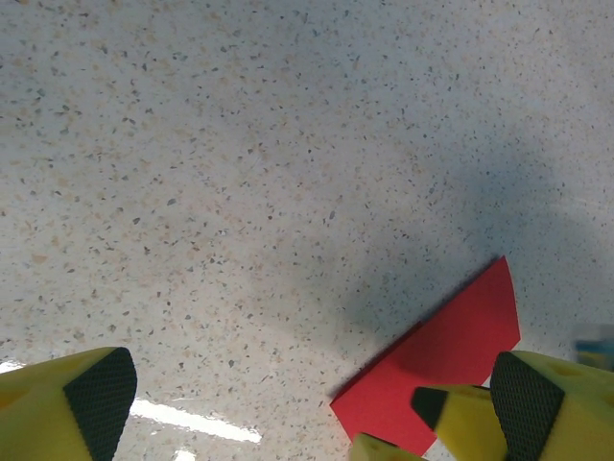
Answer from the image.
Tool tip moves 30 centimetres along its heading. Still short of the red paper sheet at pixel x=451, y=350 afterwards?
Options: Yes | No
No
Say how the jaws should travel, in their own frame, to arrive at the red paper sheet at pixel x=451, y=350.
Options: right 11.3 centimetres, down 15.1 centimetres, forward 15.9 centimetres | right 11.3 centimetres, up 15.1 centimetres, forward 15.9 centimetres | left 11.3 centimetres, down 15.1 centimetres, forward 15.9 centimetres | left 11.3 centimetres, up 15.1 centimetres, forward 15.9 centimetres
right 11.3 centimetres, down 15.1 centimetres, forward 15.9 centimetres
